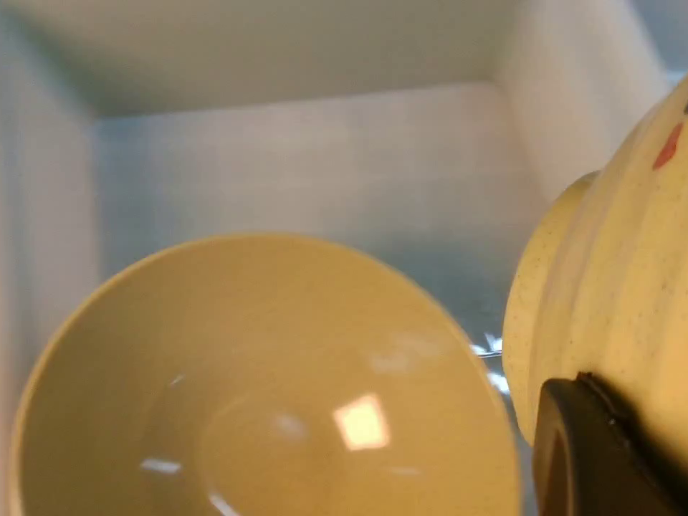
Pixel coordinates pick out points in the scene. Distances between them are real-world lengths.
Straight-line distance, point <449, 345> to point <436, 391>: 26mm.
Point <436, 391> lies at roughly 326mm from the camera.
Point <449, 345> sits 317mm from the camera.
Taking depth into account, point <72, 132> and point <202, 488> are 277mm apart.
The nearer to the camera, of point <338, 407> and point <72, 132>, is point <338, 407>.
